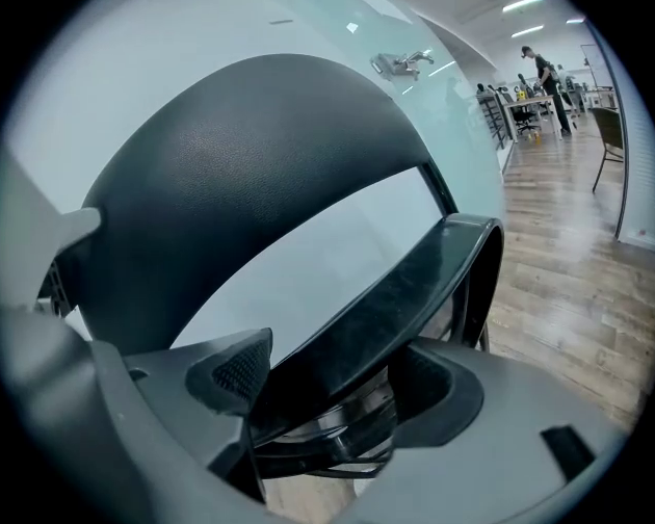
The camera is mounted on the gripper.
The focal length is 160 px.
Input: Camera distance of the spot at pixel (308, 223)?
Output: About 0.371 m.
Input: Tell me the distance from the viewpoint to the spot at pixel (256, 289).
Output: About 0.361 m.
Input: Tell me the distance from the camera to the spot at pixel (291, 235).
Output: About 0.364 m.
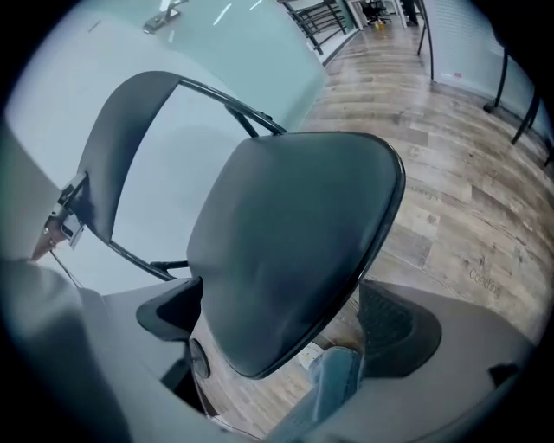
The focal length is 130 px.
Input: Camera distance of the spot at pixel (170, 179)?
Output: About 0.477 m.
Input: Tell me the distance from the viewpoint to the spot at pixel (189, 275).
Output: About 0.760 m.
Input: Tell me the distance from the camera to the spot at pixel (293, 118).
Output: About 0.774 m.
